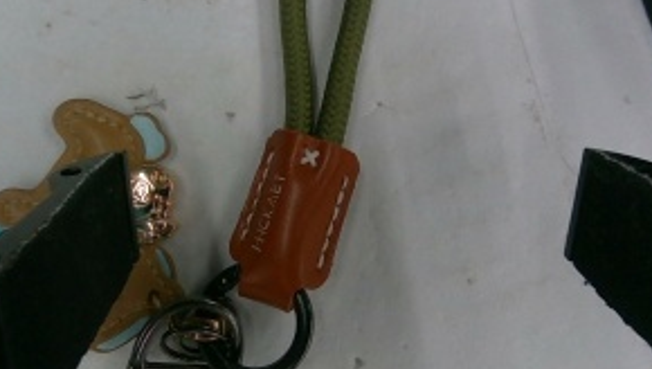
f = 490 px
(1) How long would a straight line from the tan bear charm at (97,138) to the spot at pixel (392,55) be? (in cm)
Solution: 7.5 cm
(2) Between the spot at pixel (639,217) and the spot at pixel (401,289), what's closest to the camera?
Solution: the spot at pixel (639,217)
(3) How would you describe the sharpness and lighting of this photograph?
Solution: The image is somewhat soft and grainy, with dim, fairly even lighting.
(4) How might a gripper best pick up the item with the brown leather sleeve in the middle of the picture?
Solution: Grasp the leather sleeve across its sides.
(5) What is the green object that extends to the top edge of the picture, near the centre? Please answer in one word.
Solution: Cord
(6) How far is the tan bear charm at (97,138) from where the picture was taken? (in cm)
Solution: 11.2 cm
